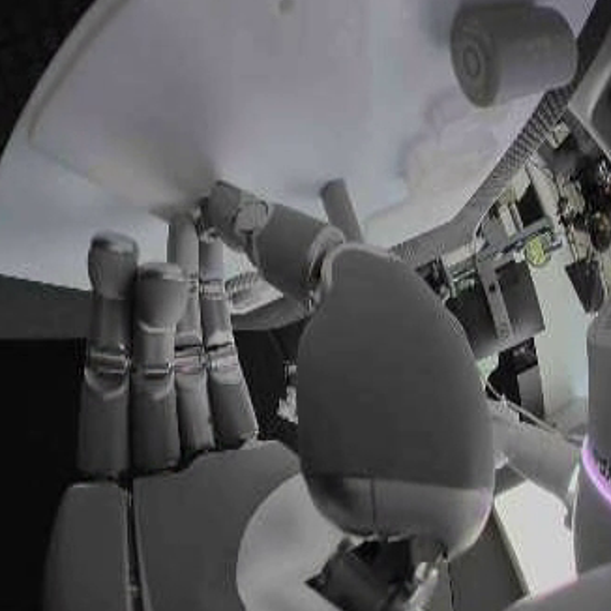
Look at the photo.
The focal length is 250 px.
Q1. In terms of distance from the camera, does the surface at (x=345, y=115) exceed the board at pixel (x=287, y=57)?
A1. yes

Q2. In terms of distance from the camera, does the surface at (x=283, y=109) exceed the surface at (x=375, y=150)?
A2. no

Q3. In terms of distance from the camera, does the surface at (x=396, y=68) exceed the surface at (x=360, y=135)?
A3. no

